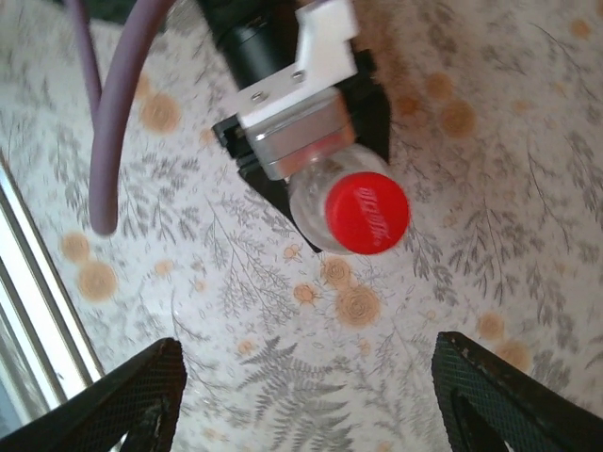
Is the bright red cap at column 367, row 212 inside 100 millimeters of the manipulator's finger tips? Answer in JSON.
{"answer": true}
